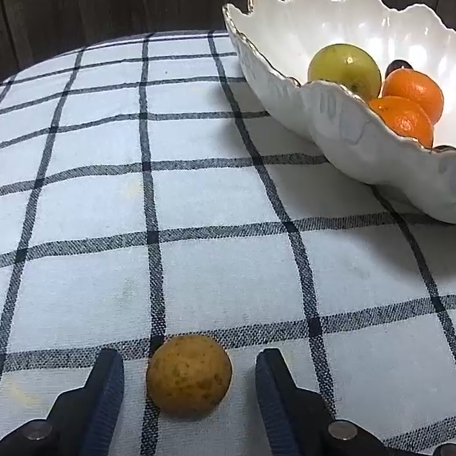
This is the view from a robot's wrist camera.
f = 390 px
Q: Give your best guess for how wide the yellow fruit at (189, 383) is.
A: The yellow fruit at (189, 383) measures 26 mm across.
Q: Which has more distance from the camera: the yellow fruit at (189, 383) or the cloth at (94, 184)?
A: In this photo, of the cloth at (94, 184) and the yellow fruit at (189, 383), the more distant one is the cloth.
